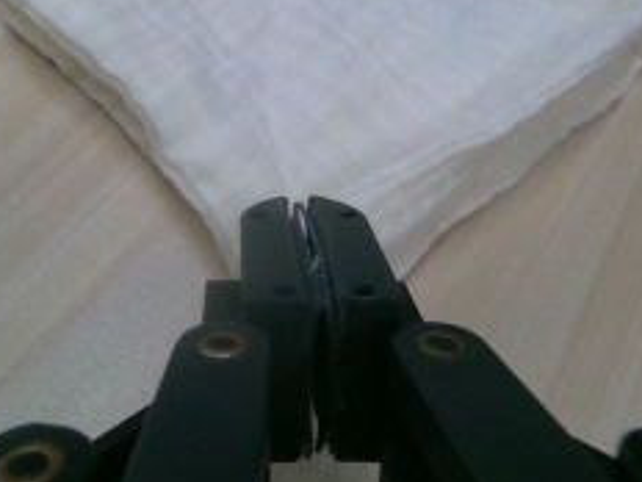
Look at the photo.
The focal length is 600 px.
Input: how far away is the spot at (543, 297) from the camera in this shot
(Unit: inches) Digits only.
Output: 5.8
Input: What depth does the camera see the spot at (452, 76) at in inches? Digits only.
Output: 6.6
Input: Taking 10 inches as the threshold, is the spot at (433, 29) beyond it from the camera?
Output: No.
